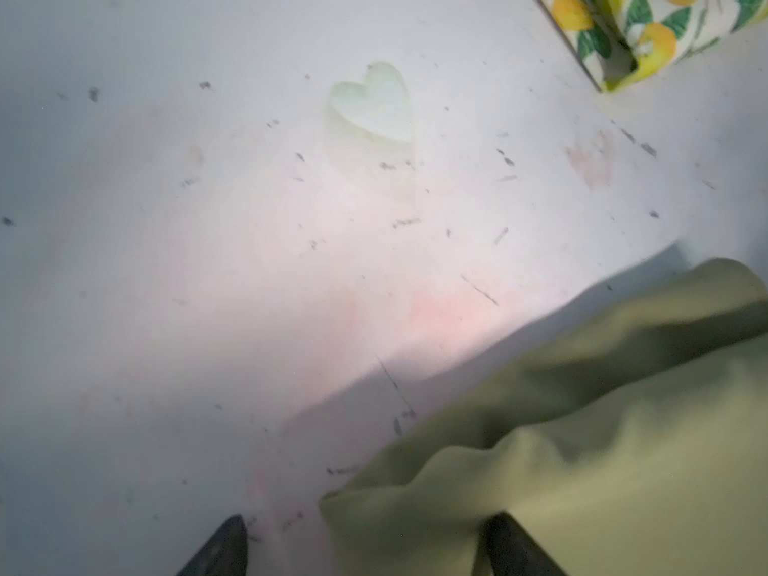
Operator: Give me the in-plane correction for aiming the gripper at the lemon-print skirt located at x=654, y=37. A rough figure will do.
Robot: 13 centimeters to the right, 13 centimeters up
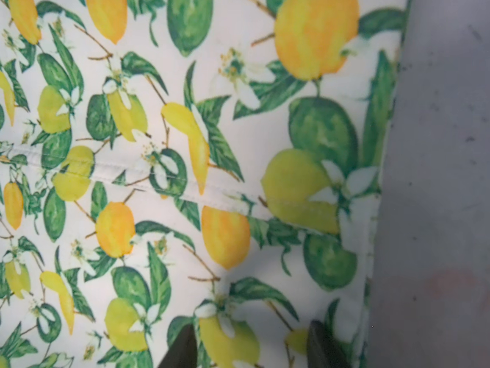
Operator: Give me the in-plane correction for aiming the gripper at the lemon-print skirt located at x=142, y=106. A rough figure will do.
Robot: 4 centimeters to the left, 6 centimeters up
